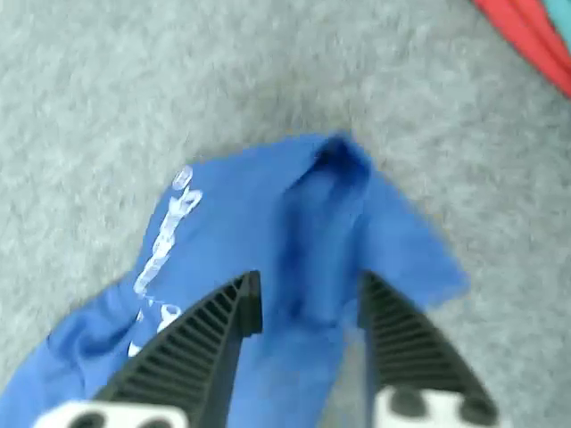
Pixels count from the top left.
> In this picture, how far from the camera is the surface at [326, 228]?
26.7 centimetres
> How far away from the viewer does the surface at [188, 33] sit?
29.7 centimetres
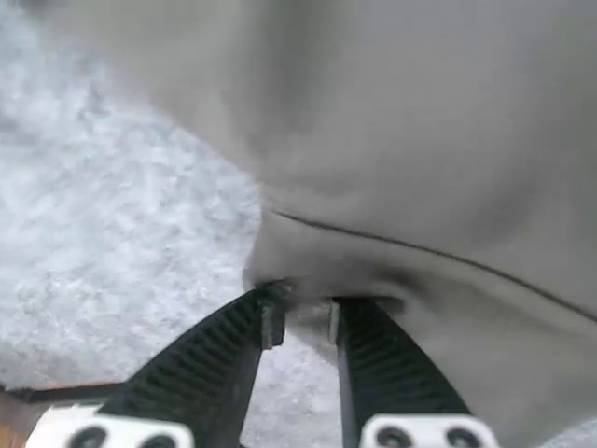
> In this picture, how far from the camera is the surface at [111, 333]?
15.2 centimetres
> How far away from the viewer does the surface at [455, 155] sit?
9.1 centimetres
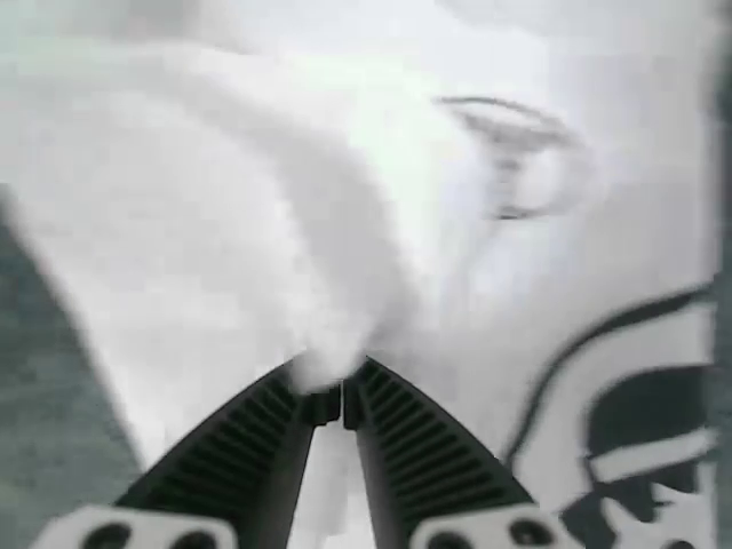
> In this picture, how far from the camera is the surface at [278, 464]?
9.2 centimetres
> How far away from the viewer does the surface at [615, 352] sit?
12.3 centimetres
